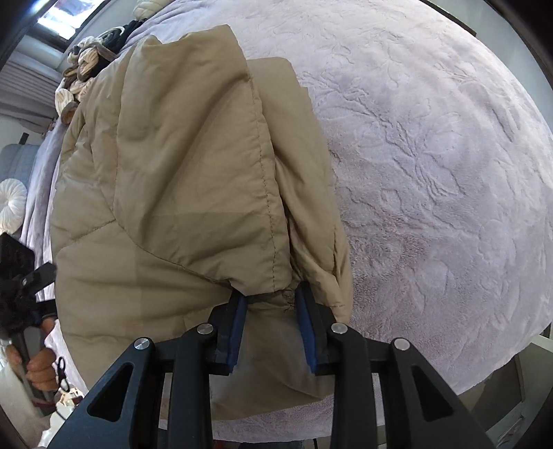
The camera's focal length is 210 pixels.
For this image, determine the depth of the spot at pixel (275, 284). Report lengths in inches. 4.0 in.
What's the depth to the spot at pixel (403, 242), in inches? 5.6 in.
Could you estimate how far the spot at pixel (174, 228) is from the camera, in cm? 10.1 cm.
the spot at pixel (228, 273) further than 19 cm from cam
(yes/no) No.
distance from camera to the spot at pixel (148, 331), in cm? 11.3 cm.
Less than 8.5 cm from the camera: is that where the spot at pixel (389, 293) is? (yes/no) No.
